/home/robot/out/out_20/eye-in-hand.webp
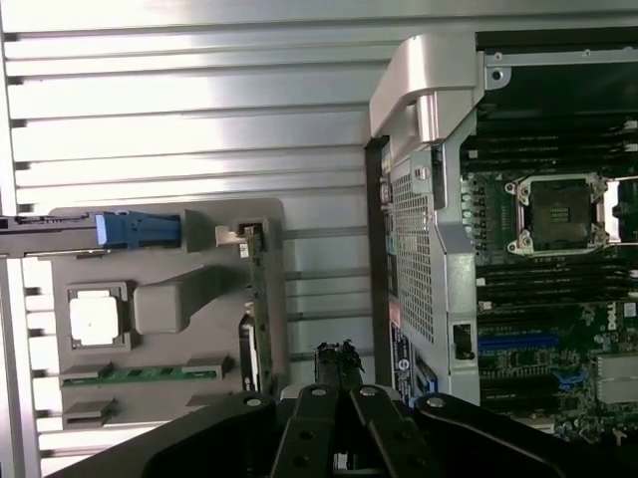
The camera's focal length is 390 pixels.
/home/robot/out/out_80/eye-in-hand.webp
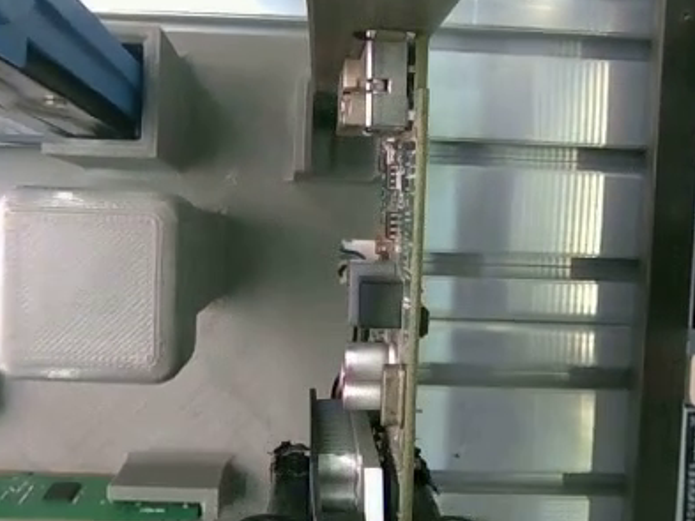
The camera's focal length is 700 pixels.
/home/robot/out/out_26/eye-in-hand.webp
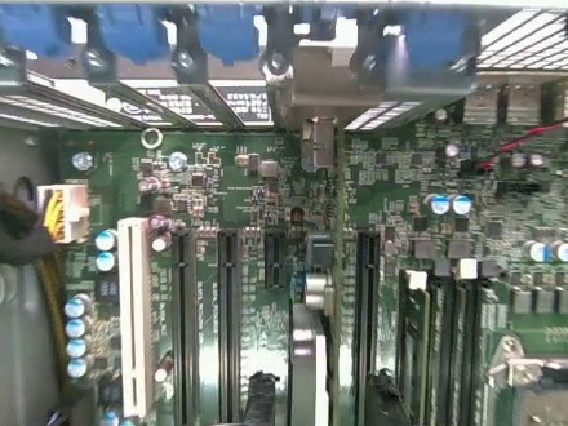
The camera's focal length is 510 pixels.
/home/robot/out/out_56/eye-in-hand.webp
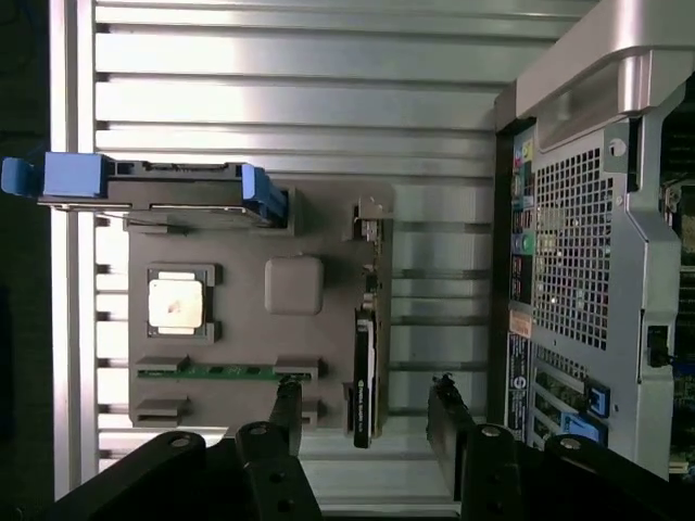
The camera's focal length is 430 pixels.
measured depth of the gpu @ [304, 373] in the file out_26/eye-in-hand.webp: 156 millimetres.
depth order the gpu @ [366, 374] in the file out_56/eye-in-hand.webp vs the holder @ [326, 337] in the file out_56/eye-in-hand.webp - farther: The holder.
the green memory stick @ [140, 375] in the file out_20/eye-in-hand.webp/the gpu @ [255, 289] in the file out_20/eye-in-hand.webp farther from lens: The green memory stick.
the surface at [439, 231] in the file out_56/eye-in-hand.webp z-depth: 364 millimetres.
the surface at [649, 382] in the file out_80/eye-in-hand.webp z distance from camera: 242 millimetres.
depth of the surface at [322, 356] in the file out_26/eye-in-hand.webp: 157 millimetres.
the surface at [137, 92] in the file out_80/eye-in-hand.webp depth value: 195 millimetres.
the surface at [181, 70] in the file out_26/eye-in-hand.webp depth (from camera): 116 millimetres.
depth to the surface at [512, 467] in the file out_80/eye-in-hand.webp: 255 millimetres.
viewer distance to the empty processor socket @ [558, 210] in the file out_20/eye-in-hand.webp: 364 millimetres.
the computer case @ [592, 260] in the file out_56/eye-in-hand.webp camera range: 240 millimetres.
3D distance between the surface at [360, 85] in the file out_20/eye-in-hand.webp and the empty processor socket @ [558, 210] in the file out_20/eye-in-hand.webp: 221 millimetres.
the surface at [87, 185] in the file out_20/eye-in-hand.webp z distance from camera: 373 millimetres.
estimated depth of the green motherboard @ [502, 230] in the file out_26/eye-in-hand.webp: 225 millimetres.
